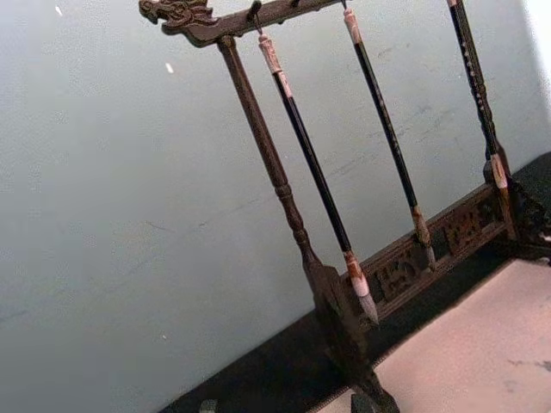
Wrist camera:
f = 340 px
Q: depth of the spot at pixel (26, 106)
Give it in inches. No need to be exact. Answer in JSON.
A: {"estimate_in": 12}
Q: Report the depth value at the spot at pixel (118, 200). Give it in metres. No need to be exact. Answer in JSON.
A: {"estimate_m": 0.35}
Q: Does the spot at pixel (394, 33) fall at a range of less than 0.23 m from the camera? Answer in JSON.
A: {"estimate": false}
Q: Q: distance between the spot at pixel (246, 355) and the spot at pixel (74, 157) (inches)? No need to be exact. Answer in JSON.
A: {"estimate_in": 11}
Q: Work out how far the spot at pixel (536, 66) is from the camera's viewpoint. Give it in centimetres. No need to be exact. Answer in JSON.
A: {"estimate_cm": 52}
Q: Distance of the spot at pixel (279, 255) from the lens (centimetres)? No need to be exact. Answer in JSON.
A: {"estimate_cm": 41}
